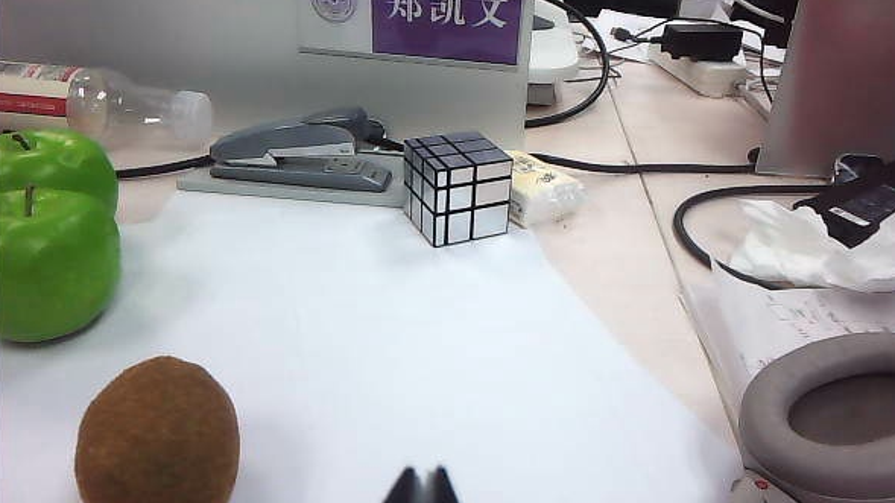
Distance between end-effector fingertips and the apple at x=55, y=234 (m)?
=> 0.315 m.
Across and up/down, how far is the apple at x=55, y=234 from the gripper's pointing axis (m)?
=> Left: 0.205 m, down: 0.105 m.
